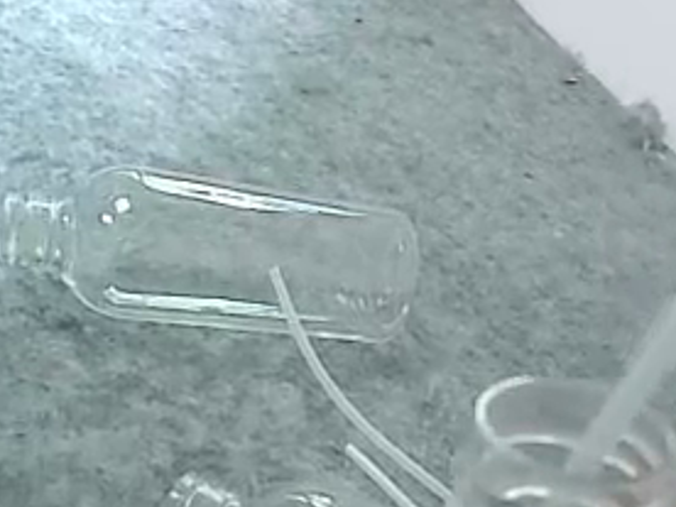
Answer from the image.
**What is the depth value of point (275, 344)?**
About 33.6 centimetres.

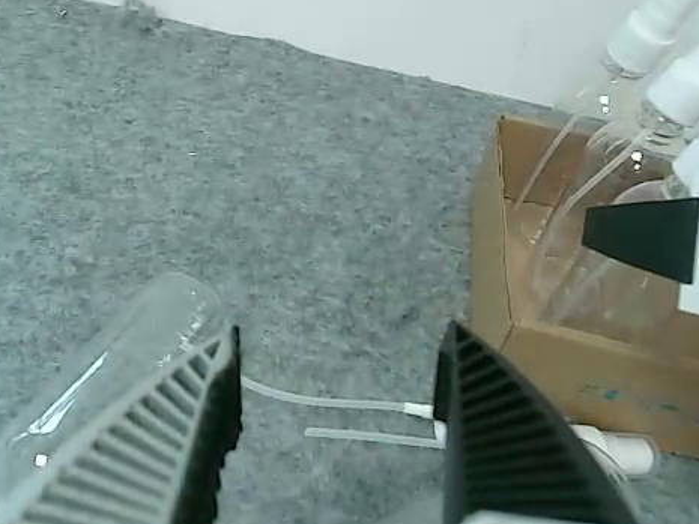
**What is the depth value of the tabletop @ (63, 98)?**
About 40.9 centimetres.

